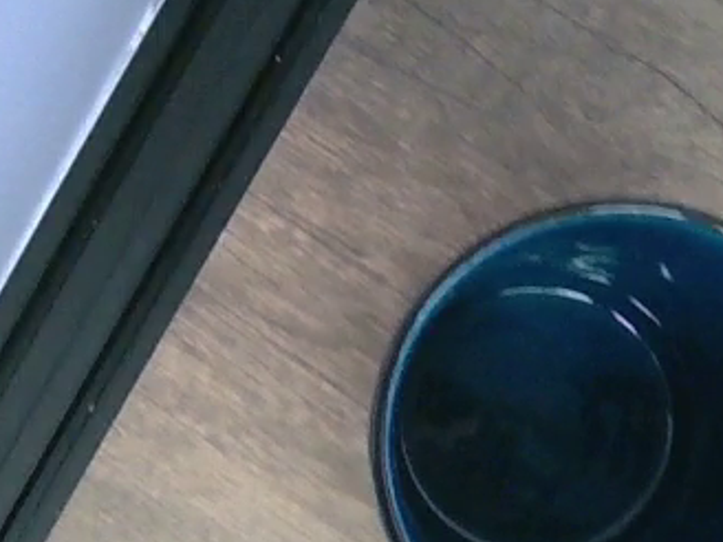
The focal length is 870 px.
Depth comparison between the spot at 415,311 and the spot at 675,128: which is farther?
The spot at 675,128.
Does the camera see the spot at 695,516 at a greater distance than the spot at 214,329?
No.
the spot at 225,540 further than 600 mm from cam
No.
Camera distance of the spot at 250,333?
243 mm.
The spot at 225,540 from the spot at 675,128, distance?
169 mm.
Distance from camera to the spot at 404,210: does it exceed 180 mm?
Yes.
